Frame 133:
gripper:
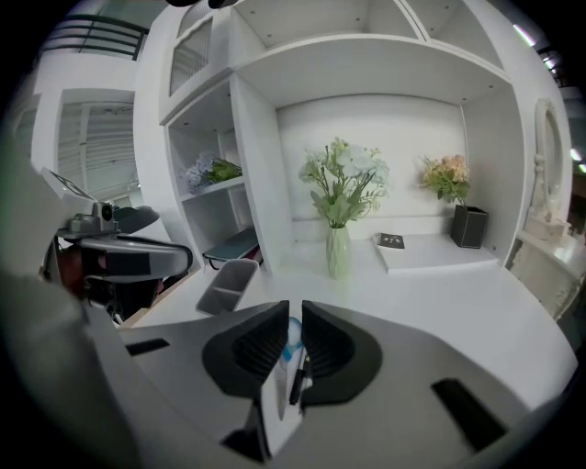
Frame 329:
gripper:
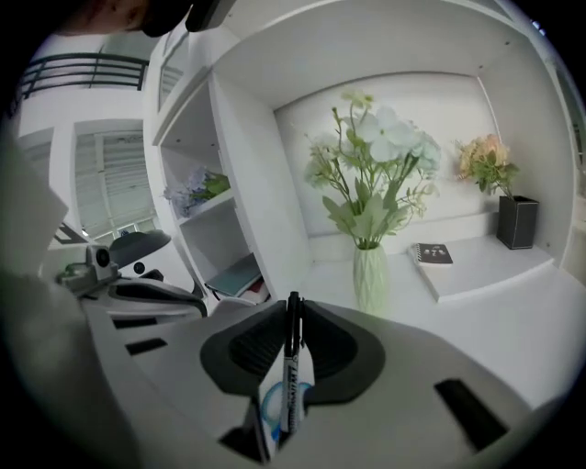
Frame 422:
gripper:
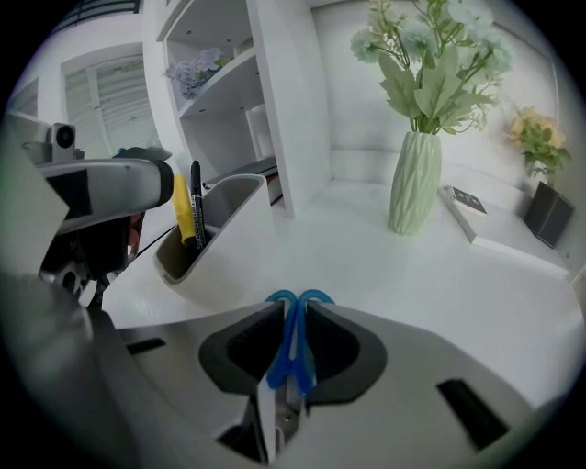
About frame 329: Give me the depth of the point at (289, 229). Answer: ~0.340 meters.
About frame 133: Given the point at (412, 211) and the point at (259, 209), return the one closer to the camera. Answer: The point at (259, 209).
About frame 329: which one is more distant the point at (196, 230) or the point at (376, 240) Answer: The point at (196, 230).
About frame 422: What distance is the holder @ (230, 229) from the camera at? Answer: ~0.102 meters.
